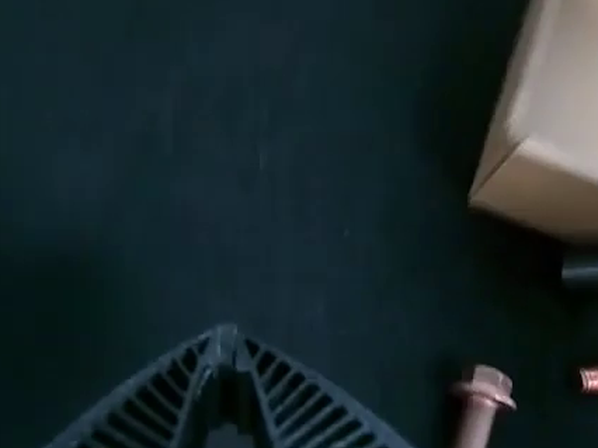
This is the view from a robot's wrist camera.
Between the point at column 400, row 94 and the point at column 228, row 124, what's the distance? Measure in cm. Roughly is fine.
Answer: 7 centimeters
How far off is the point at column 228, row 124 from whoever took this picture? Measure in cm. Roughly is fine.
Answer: 24 centimeters
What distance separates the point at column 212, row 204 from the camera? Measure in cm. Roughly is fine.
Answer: 22 centimeters
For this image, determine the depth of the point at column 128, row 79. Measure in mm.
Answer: 254 millimeters
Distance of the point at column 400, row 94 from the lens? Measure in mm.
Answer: 255 millimeters
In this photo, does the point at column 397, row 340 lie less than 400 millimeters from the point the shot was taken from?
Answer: yes
